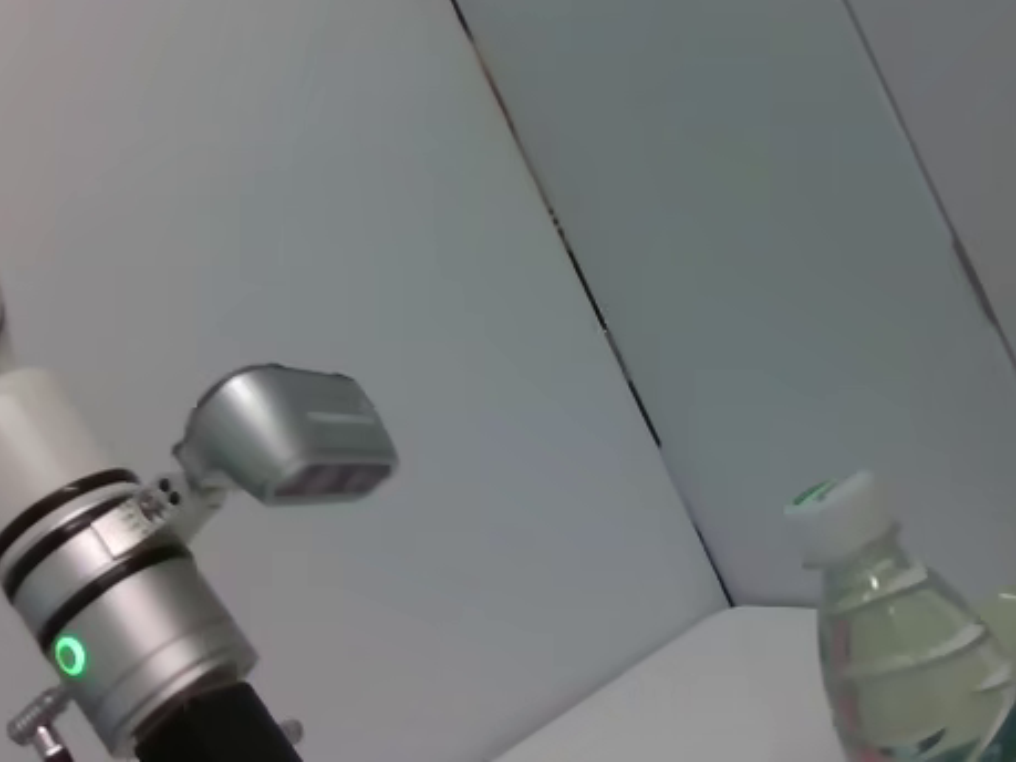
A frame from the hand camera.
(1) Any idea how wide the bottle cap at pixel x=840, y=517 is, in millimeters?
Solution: I'd say 28 mm.
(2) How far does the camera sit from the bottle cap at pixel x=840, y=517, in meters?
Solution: That's 0.409 m.
